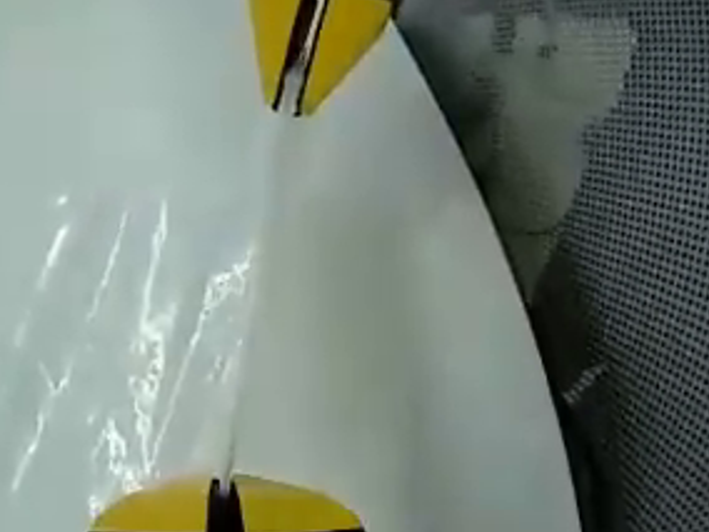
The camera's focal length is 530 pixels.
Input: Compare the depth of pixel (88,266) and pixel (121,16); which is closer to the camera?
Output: Pixel (88,266)
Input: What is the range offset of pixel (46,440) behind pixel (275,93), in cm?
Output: About 3.3 centimeters
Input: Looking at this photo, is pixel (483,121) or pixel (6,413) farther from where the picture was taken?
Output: Pixel (483,121)
